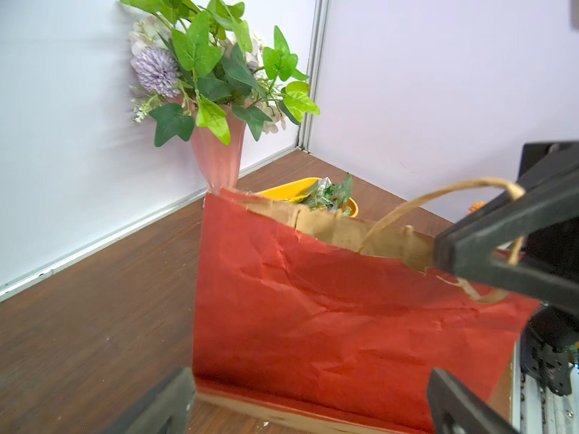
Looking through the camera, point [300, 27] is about 27.4 inches away.
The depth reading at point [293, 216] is 6.0 inches.
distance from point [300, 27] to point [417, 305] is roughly 30.3 inches
